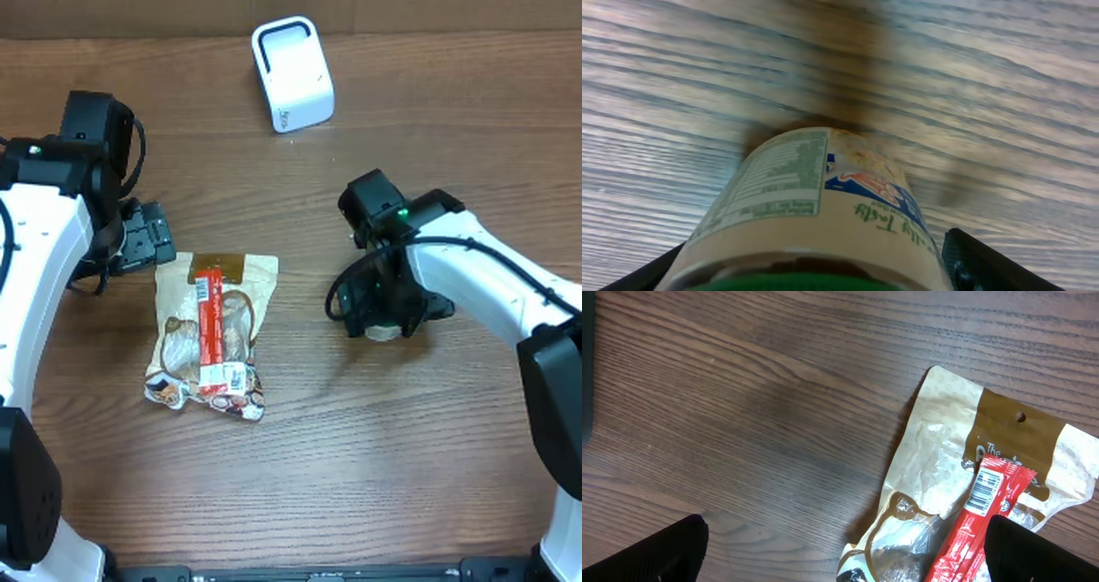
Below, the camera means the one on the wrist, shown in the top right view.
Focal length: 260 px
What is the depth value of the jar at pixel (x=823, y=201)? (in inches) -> 2.3
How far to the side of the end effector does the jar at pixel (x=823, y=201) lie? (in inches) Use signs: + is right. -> -0.1
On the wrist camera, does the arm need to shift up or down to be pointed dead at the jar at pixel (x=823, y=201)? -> up
